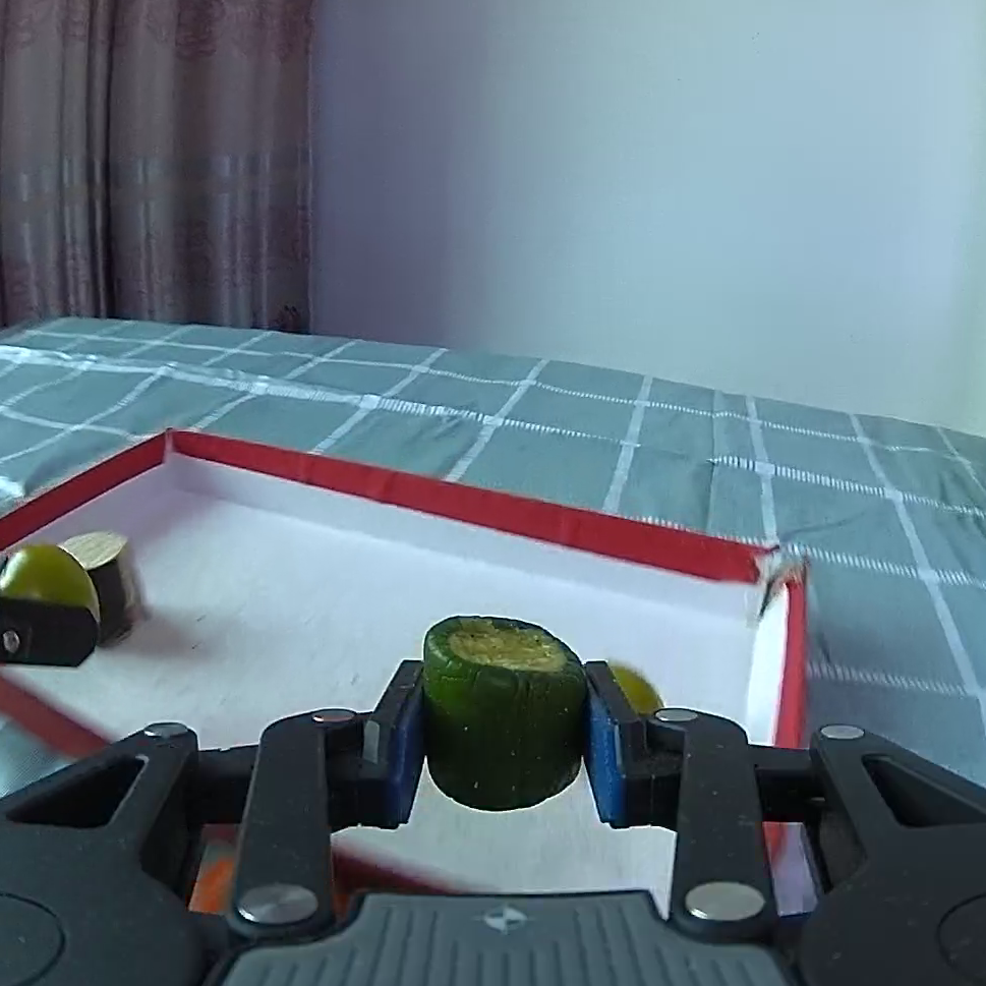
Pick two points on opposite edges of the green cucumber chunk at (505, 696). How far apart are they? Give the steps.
Real span ≈ 3.5 cm
Edge pixels: (503, 618), (509, 811)
Apparent span = √((509 − 503)² + (811 − 618)²) = 193 px
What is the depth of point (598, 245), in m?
1.12
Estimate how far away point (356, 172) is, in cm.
128.5
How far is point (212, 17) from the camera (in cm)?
104.4
